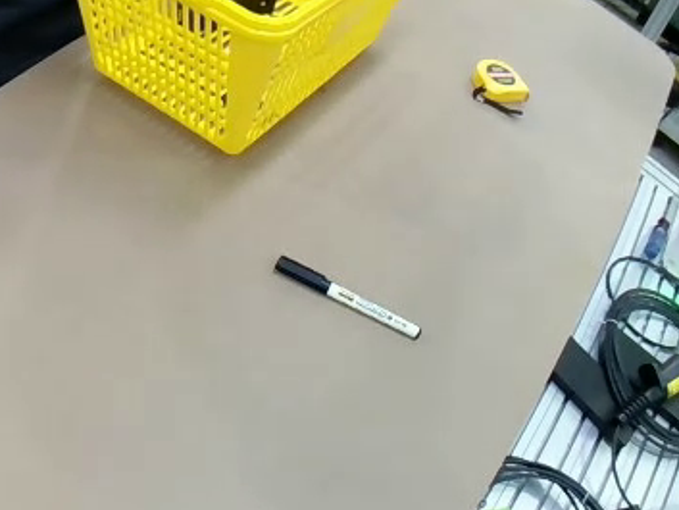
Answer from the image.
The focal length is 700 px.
Q1. is the surface at (608, 2) closer than 5400 mm to the camera
(Y/N)
A1. Y

Q2. At what distance from the camera does the surface at (452, 482) appear? Answer in millimeters. Leave out the unit.
A2. 529

Q3. If I drew a straight line from the surface at (468, 81) to the surface at (156, 187), how long would it be? Answer in millimeters. Leave out the unit.
A3. 415

Q4. how far is the surface at (608, 2) from the surface at (143, 25) in real life
Answer in millimeters. Leave out the unit.
A4. 2969

Q5. How far does the surface at (316, 120) lie from the point of view of this shot? Answer in millimeters. Leave out the unit.
A5. 717

